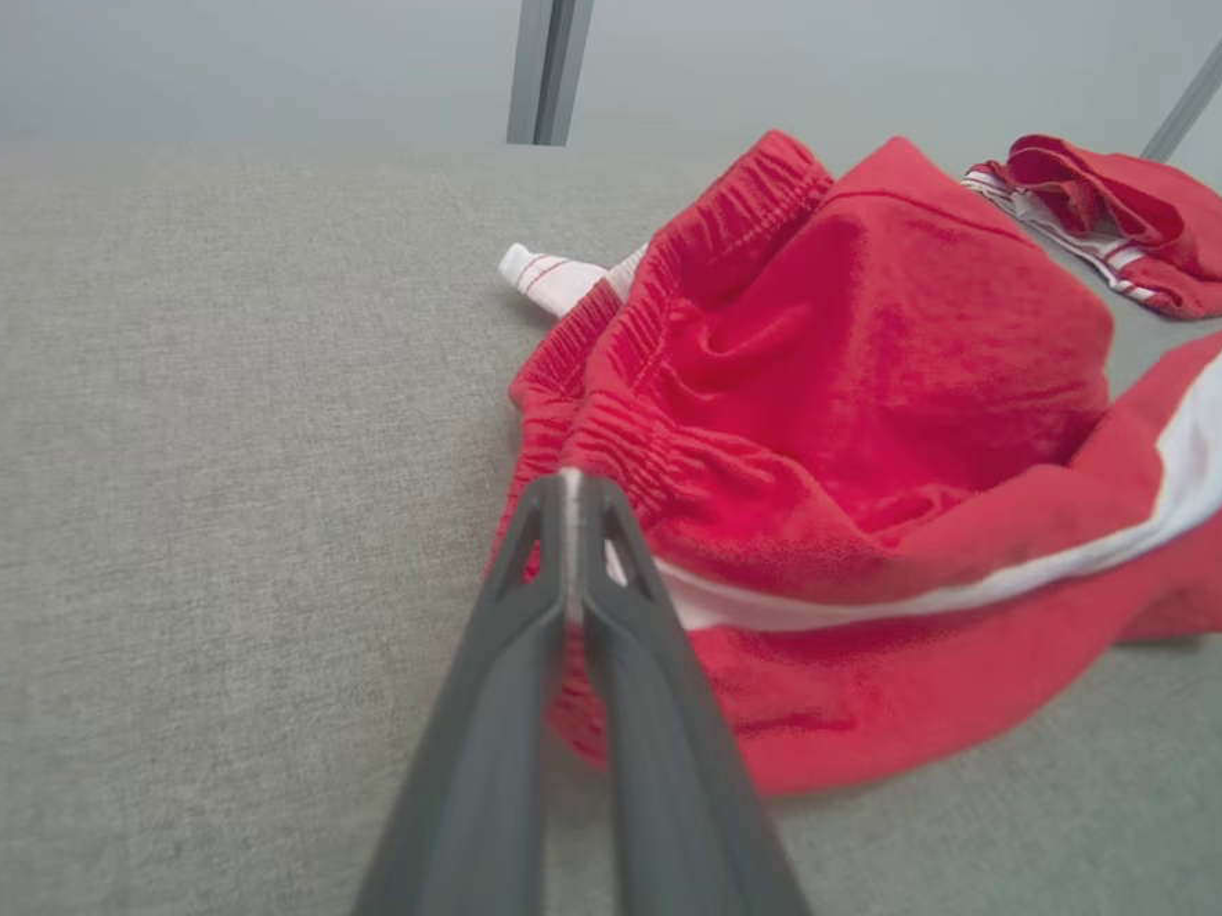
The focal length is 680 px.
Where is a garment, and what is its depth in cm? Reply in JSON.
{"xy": [925, 523], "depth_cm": 13.5}
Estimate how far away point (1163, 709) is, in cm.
18.6
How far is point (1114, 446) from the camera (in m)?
0.16
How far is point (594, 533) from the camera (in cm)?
8.8
